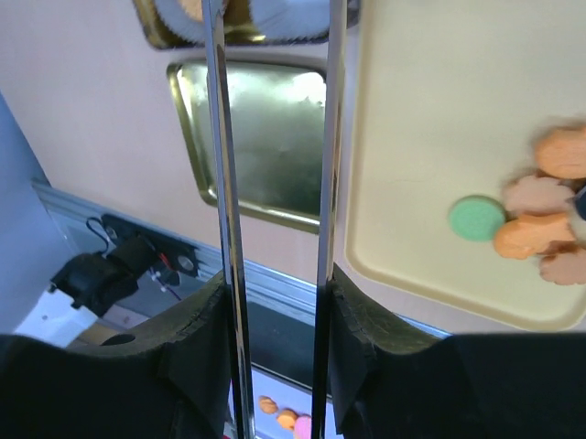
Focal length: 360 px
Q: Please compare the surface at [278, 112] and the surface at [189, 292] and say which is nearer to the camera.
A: the surface at [278, 112]
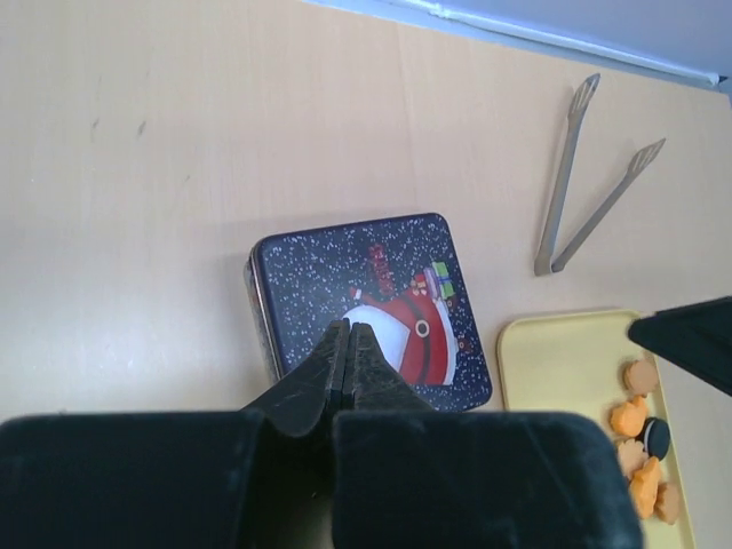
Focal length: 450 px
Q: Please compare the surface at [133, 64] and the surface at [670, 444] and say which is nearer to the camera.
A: the surface at [133, 64]
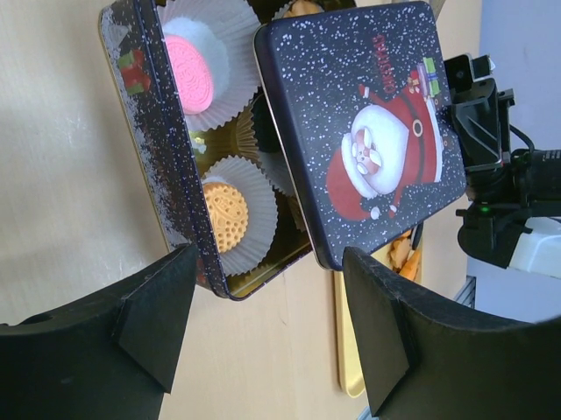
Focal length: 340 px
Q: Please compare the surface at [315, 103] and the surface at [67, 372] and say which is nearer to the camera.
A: the surface at [67, 372]
